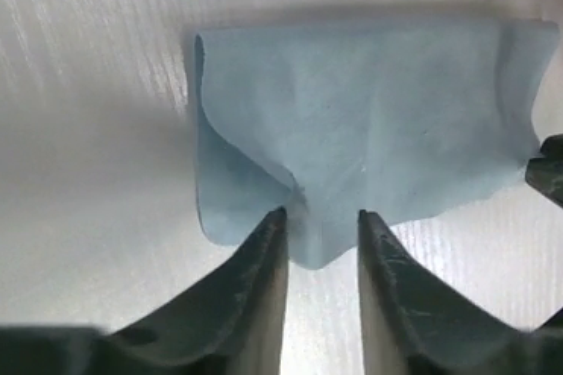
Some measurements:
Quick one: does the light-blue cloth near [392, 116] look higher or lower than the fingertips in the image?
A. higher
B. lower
A
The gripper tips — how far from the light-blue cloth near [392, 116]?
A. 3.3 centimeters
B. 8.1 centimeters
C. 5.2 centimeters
C
